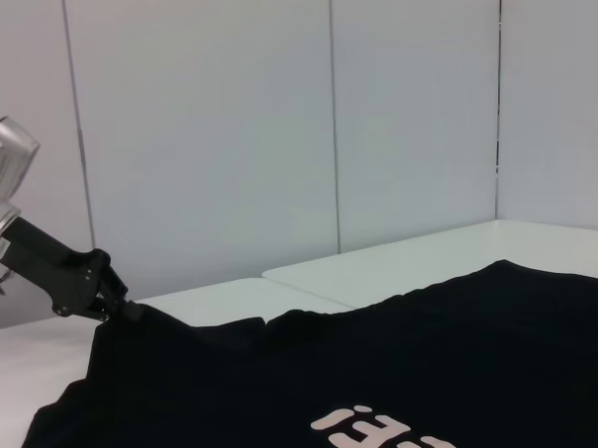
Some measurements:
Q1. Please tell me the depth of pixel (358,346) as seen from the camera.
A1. Around 0.587 m

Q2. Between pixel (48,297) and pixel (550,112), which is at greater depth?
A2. Pixel (550,112)

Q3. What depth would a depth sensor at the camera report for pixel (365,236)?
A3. Around 1.087 m

